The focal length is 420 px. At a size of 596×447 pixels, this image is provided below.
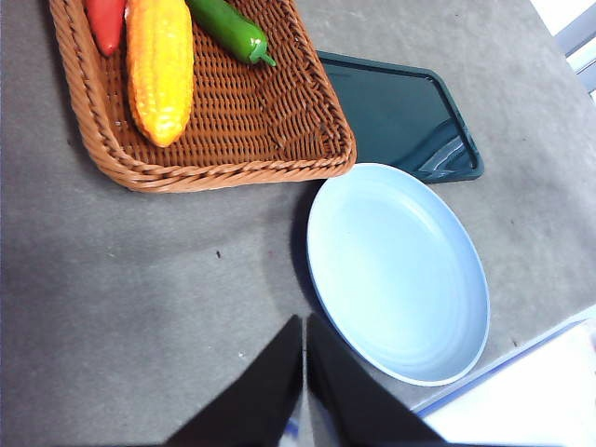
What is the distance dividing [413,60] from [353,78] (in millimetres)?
144

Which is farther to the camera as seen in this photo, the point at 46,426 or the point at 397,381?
the point at 397,381

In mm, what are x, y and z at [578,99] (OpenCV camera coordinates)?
(560, -256, 868)

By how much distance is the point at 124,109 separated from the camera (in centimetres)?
31.1

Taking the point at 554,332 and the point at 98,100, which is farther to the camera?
the point at 554,332

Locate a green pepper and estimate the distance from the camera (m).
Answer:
(230, 29), 0.362 m

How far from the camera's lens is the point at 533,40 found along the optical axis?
0.879m

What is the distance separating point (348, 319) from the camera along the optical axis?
34.4 cm

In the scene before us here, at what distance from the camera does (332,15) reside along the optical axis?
0.527 meters

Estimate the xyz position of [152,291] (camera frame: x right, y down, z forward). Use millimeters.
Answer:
(-100, 45, 279)

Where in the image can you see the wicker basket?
(279, 158)

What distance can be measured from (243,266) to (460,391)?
22.2 cm

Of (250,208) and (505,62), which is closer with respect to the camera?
(250,208)

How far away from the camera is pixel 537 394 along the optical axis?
0.420 m

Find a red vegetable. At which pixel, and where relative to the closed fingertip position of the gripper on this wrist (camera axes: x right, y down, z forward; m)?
(106, 20), offset (-0.144, -0.176, 0.182)

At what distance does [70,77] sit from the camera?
244 millimetres

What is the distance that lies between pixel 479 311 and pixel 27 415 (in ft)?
1.197

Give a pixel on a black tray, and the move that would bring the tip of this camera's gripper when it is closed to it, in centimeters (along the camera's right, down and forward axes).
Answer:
(401, 116), offset (11.5, -15.8, 38.3)

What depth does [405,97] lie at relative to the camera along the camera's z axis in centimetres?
52.8

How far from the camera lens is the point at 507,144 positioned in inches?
24.48

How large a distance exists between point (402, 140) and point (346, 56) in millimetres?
121

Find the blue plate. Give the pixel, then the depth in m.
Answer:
(401, 270), 0.400 m
